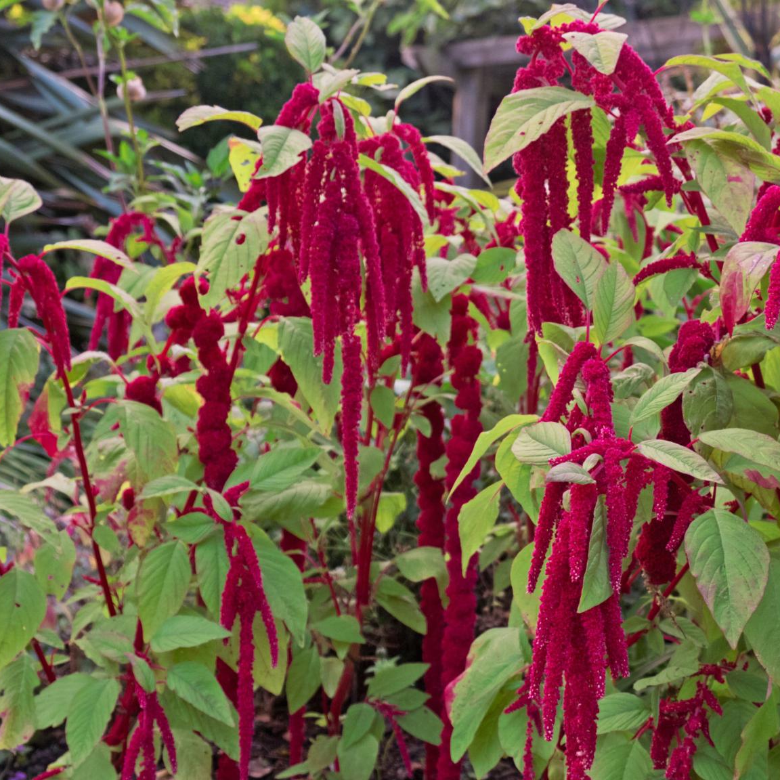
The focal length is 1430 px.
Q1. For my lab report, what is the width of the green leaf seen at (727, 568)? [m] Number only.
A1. 0.05

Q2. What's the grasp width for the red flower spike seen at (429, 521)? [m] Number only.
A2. 0.03

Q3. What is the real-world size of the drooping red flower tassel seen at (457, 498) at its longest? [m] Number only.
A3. 0.49

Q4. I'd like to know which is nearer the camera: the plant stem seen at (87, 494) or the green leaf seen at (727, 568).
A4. green leaf

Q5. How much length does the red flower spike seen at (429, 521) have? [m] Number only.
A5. 0.47

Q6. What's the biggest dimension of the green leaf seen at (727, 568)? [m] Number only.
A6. 0.10

